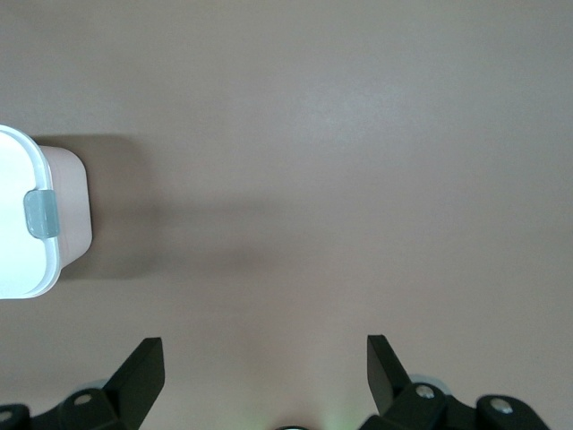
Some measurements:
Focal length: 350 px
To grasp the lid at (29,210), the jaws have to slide left.
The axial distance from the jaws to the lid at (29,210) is 0.296 m.
